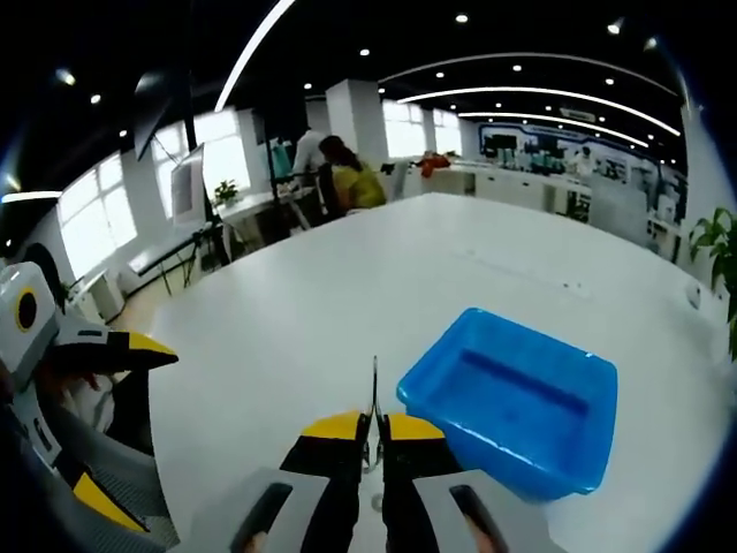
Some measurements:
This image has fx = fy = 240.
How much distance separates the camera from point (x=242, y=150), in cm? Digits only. 333.2
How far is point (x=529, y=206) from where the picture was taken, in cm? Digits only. 197.1
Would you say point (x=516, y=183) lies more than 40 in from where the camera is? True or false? True.
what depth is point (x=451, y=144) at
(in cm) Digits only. 515.4
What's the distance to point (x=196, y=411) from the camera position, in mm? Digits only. 199
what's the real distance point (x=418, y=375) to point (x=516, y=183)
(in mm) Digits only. 2571
